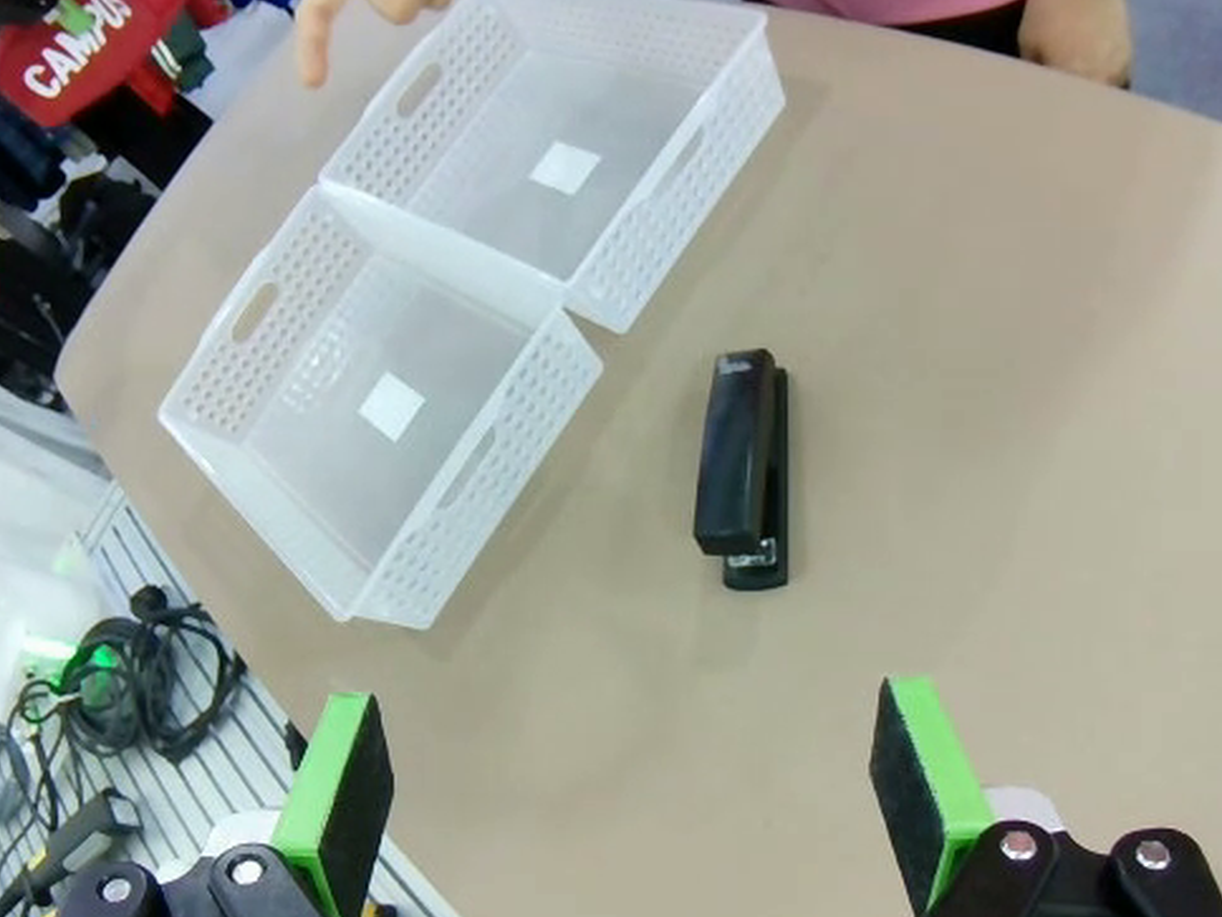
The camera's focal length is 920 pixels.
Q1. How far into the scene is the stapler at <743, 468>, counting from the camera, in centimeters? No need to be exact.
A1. ~42 cm.

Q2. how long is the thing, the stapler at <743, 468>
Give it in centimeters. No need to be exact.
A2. ~12 cm.

